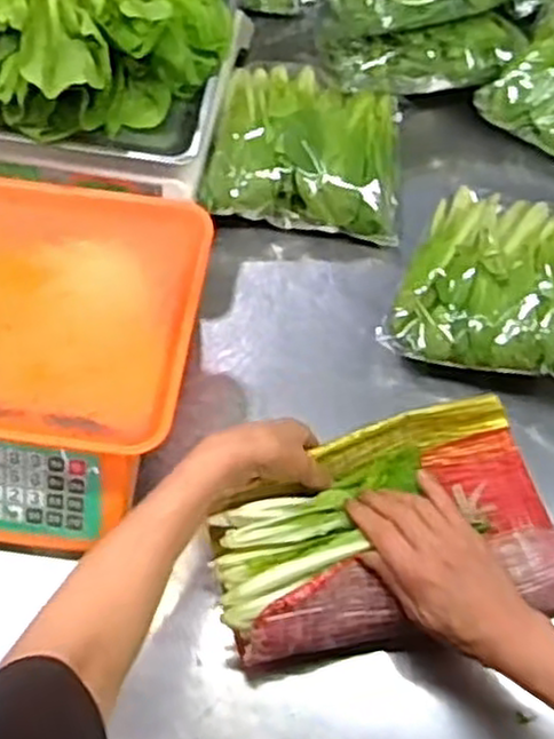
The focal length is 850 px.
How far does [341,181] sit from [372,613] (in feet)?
1.33

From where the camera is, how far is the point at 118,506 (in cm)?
65.4

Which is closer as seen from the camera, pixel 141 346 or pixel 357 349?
pixel 141 346

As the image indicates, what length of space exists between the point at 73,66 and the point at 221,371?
0.28 meters

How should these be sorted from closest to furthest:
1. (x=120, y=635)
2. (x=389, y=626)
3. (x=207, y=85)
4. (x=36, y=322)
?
(x=120, y=635) → (x=389, y=626) → (x=36, y=322) → (x=207, y=85)

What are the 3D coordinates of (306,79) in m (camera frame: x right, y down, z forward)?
(0.029, -0.287, 0.866)

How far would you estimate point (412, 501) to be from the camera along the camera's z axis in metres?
0.62

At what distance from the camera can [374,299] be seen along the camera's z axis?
0.81 metres

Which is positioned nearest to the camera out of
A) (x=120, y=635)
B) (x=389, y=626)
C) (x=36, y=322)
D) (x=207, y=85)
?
(x=120, y=635)

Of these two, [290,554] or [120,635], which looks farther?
[290,554]

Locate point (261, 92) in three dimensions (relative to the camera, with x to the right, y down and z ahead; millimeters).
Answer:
(-15, -270, 851)

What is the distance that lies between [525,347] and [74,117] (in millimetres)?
435

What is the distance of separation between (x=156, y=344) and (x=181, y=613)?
0.22m

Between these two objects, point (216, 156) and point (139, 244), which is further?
point (216, 156)

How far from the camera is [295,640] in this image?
600 mm

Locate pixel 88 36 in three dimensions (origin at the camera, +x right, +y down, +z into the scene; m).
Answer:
(-0.157, -0.277, 0.727)

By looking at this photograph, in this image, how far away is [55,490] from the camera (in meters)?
0.66

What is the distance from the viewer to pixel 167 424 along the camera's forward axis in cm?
62.2

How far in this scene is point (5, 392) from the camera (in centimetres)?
64.2

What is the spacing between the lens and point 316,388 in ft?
2.56

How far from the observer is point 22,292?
69.0 centimetres

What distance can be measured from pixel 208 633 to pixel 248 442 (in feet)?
0.56

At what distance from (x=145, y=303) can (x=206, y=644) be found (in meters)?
0.28
